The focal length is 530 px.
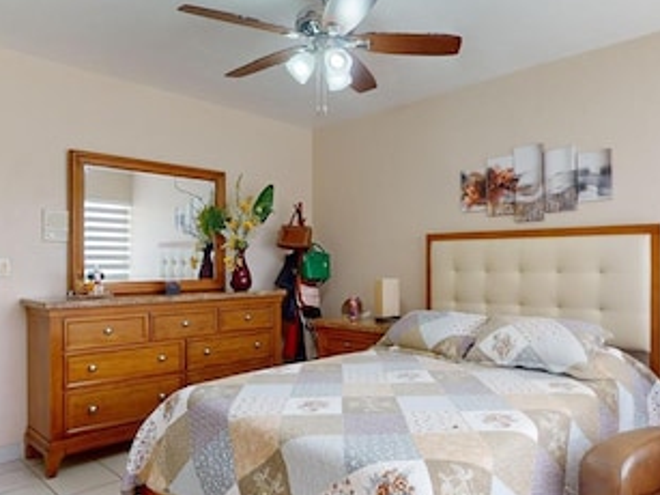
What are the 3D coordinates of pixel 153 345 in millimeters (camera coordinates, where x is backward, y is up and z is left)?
(-3459, -632, 1100)

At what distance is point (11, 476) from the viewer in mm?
3143

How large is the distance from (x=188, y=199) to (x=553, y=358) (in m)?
2.89

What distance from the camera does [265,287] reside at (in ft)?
15.3

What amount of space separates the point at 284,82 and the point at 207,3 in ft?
3.72

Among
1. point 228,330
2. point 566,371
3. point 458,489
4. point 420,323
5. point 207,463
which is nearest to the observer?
point 458,489

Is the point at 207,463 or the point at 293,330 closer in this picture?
the point at 207,463

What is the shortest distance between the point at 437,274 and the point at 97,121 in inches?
100

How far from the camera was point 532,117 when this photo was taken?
130 inches

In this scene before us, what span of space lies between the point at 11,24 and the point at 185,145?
4.37ft

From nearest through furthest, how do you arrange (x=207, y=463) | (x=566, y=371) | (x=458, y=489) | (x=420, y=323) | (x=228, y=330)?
(x=458, y=489) → (x=207, y=463) → (x=566, y=371) → (x=420, y=323) → (x=228, y=330)

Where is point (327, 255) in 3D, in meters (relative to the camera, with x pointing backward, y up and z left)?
(-4.72, -0.07, -0.01)

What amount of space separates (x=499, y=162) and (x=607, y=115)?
717 mm

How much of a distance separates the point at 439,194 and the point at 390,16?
151cm

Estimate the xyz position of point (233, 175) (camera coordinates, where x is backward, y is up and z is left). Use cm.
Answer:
(-440, 58, 76)

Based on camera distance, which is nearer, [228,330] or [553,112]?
[553,112]

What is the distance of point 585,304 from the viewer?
9.52 feet

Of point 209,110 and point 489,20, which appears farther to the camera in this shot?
point 209,110

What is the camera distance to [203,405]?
2089 millimetres

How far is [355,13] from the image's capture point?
2105 millimetres

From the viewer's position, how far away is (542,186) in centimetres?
323

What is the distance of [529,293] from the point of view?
3.16 m

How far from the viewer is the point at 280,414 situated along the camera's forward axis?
6.22 ft
